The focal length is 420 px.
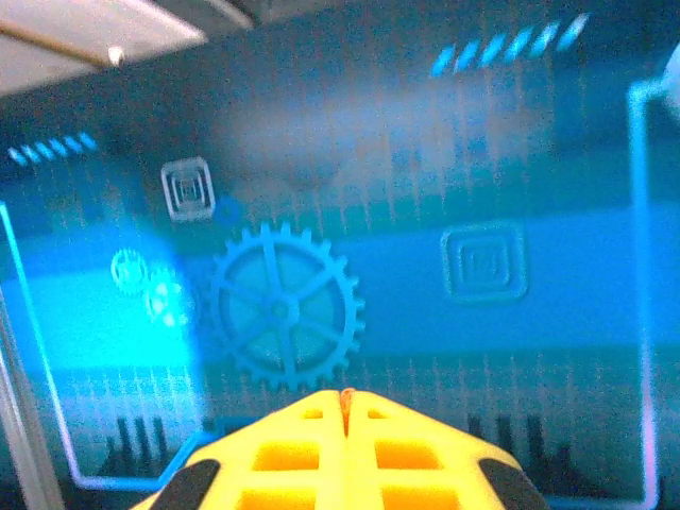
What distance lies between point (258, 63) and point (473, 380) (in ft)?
1.899

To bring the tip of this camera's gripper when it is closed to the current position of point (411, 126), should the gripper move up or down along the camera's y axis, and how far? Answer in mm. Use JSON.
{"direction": "up", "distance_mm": 221}

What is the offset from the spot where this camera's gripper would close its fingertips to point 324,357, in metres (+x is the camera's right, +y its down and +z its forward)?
(-0.030, 0.127, 0.594)

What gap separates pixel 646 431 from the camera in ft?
1.905

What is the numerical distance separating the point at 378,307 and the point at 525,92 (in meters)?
0.362

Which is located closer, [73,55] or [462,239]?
[462,239]

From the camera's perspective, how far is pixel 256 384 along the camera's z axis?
72.8cm

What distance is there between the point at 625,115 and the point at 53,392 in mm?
1098

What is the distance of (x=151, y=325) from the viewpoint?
2.488 ft

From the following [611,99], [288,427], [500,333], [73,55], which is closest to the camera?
[288,427]

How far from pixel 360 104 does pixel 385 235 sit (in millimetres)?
192

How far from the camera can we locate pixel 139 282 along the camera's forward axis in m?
0.746

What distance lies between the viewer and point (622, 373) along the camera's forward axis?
22.64 inches

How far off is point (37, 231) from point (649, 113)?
999 mm

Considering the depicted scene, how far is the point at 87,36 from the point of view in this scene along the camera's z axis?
2.678 m

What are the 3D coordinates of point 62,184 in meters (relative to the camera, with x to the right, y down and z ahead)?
(-0.505, -0.135, 0.744)

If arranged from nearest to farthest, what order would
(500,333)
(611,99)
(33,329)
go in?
1. (611,99)
2. (500,333)
3. (33,329)

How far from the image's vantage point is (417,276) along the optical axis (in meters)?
0.624

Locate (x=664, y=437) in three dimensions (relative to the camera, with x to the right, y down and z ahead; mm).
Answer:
(452, 249, 576)

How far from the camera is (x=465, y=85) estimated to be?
55.7 cm

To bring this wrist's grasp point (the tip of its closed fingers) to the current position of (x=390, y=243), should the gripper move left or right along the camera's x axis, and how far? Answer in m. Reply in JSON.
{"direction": "right", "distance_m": 0.072}

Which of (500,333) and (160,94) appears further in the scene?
(160,94)

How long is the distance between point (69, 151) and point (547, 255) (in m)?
0.802

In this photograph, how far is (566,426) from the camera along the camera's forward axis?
0.609 meters

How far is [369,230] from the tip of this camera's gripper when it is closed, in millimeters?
543

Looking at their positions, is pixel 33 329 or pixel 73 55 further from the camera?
pixel 73 55

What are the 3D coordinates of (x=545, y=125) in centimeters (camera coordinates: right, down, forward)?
(26.8, -17.5, 54.3)
